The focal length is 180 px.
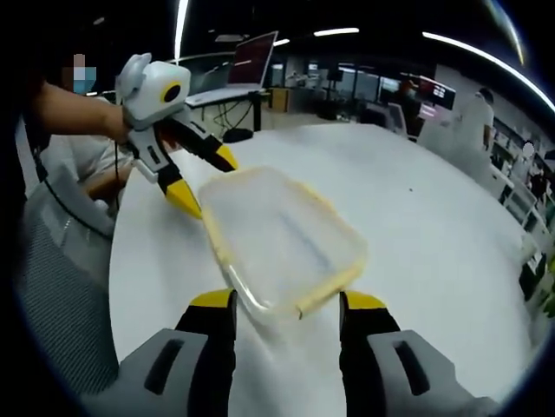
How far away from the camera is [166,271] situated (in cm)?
18.3

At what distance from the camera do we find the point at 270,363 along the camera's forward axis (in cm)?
12.1

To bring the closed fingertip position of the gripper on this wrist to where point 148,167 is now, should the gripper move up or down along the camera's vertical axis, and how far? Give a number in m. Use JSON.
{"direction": "up", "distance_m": 0.101}

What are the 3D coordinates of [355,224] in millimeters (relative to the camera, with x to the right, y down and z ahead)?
(104, 20, 261)

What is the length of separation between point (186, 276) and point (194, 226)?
0.08 metres

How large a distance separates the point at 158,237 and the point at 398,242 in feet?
1.16

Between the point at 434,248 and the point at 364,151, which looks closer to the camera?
the point at 434,248

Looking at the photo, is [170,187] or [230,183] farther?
[230,183]

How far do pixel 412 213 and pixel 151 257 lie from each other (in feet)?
1.43

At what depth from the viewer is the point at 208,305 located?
82 millimetres

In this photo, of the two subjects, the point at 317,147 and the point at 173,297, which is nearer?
the point at 173,297

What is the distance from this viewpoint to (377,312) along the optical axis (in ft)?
0.24

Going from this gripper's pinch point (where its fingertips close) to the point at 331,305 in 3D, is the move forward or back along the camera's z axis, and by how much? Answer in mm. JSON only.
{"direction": "forward", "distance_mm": 40}

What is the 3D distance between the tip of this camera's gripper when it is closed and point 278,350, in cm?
7.2

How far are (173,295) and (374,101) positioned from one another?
475.1cm

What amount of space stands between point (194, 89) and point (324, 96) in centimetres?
351.0

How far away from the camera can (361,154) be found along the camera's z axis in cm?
48.5

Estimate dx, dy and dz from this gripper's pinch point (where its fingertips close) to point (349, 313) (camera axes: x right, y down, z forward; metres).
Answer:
(0.022, -0.003, -0.048)

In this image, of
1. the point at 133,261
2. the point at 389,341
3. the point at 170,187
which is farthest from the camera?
the point at 133,261

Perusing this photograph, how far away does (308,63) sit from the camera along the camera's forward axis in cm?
377.3

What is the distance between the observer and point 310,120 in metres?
3.95

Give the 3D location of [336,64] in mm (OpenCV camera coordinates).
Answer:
(1306, -3699, 3409)

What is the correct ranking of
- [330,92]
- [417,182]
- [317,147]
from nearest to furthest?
[417,182] < [317,147] < [330,92]

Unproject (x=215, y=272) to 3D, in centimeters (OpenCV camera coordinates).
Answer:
(-7.9, 7.0, 19.1)

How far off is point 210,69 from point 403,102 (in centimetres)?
469.7

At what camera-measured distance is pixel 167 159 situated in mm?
162

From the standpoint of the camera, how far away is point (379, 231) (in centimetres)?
25.0
